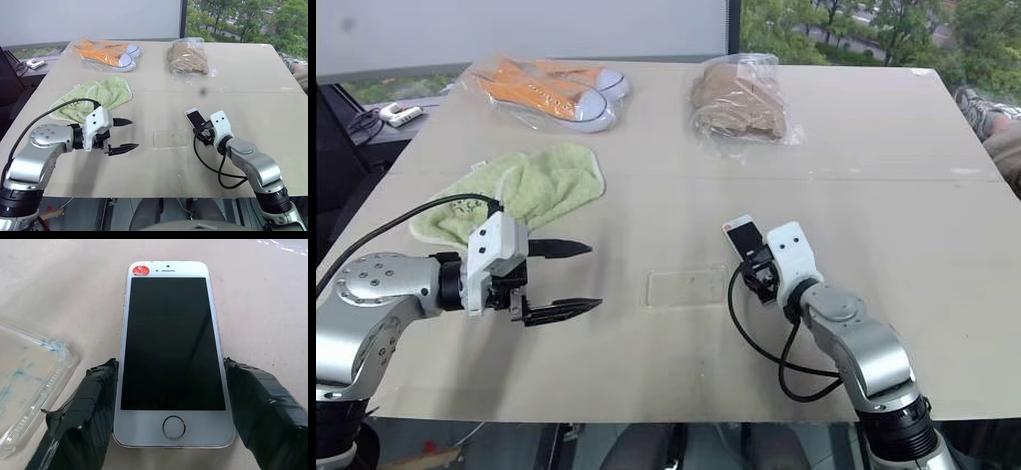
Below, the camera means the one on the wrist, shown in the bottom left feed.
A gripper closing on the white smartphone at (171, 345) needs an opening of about 2.1 inches.
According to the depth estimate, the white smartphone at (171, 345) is 4.1 inches from the camera.
